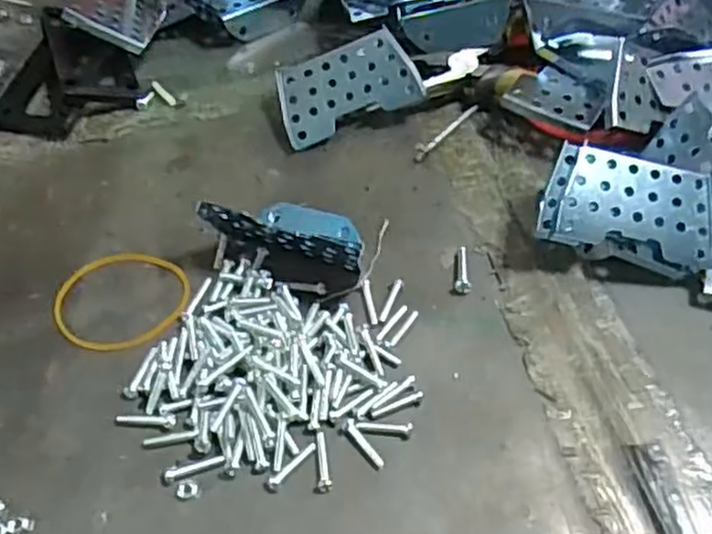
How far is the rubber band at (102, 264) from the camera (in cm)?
31.9
